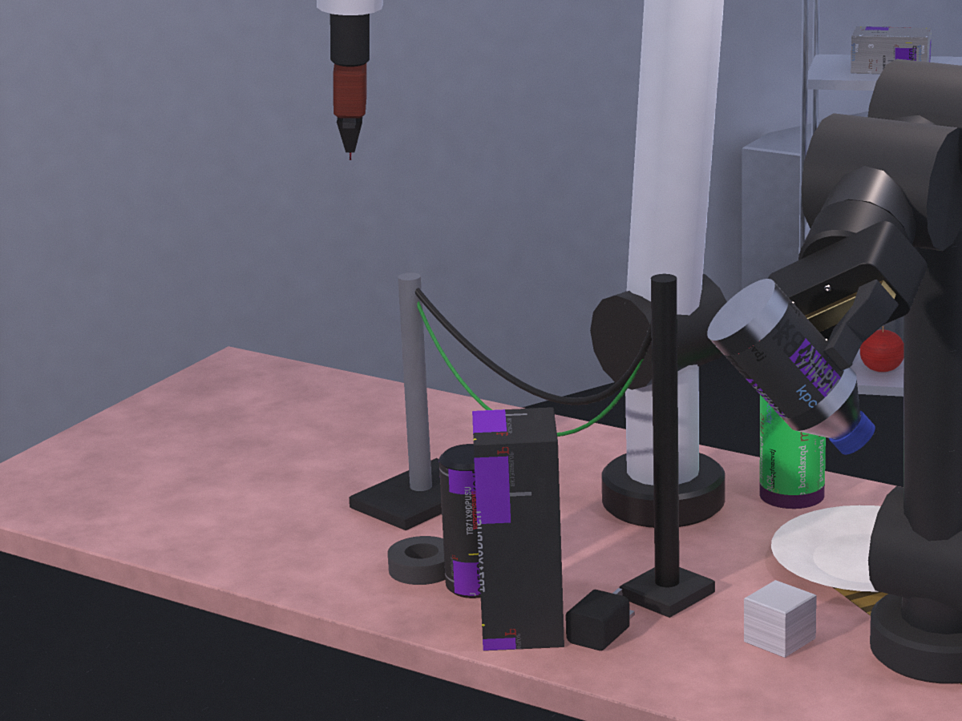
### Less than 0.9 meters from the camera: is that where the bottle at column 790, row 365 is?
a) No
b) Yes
a

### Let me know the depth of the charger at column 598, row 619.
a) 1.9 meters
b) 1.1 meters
a

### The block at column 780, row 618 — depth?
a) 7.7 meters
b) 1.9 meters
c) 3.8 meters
b

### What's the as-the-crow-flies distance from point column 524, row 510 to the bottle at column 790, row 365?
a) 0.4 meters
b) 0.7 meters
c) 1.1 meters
a

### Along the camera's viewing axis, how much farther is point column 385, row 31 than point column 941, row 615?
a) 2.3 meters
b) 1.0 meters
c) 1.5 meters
a

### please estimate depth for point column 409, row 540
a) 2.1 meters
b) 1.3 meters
a

